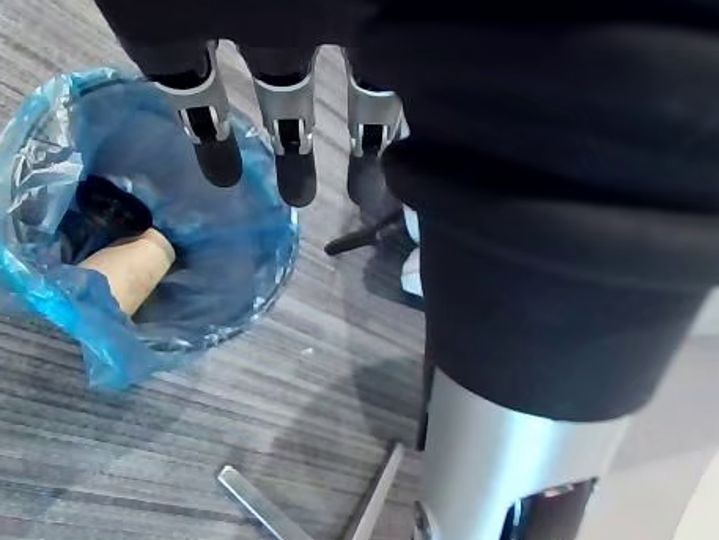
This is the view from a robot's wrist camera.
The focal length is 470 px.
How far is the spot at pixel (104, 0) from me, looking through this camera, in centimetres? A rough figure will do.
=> 8
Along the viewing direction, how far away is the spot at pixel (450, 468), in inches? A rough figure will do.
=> 3
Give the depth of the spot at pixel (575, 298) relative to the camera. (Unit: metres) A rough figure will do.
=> 0.06
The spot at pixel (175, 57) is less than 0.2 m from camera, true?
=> yep
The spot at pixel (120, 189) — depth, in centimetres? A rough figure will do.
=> 59
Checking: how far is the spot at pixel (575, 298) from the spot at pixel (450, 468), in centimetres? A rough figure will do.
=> 4
